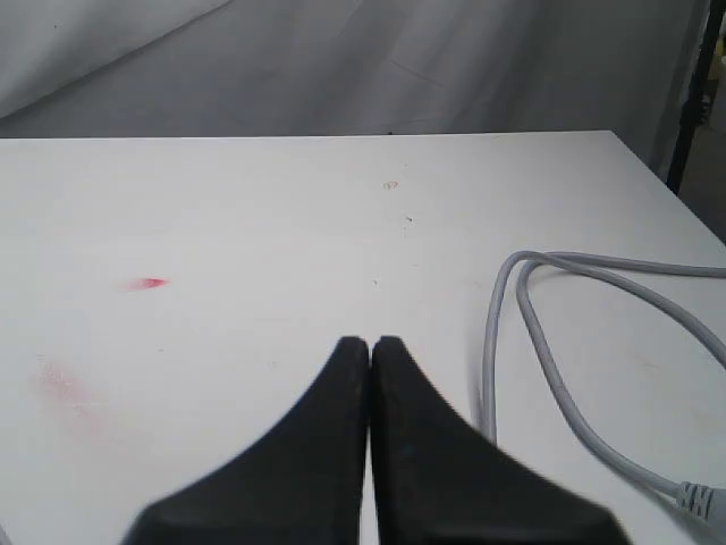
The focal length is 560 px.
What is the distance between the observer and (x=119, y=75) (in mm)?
871

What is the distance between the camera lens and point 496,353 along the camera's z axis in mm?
376

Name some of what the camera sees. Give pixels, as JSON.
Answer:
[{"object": "grey cord", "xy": [540, 343]}]

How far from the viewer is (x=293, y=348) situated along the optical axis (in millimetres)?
377

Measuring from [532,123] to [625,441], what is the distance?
0.746 metres

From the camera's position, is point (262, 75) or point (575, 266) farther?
point (262, 75)

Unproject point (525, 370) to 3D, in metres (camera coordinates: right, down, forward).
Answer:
(0.105, 0.079, 0.360)

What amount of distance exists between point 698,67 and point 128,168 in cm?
81.9

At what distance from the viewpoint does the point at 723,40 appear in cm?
82.4

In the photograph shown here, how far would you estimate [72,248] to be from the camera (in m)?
0.472

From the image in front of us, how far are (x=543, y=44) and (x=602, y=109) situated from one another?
0.162 m

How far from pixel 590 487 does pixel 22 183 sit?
1.859 feet

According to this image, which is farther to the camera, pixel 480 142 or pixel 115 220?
pixel 480 142

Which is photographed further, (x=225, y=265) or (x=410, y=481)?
(x=225, y=265)

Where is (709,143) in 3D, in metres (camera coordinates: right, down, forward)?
(0.555, -0.166, 0.901)

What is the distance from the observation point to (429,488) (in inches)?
2.41

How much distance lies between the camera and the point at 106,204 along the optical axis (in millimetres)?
531

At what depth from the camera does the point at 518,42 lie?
896 mm
